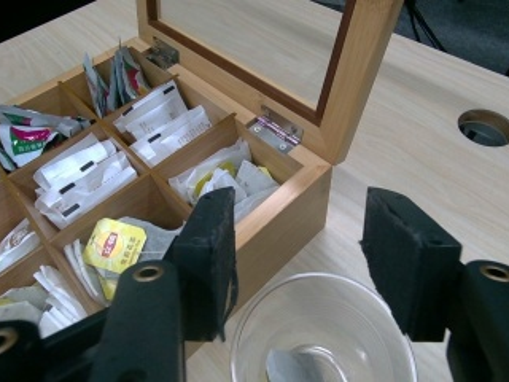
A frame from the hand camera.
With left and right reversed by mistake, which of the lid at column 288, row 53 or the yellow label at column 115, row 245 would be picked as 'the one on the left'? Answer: the lid
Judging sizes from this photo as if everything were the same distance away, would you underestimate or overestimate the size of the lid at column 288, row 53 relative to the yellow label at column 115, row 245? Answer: underestimate
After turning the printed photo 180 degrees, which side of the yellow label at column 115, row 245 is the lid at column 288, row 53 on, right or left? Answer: left
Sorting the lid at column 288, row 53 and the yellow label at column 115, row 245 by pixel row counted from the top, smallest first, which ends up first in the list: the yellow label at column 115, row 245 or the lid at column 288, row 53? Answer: the lid
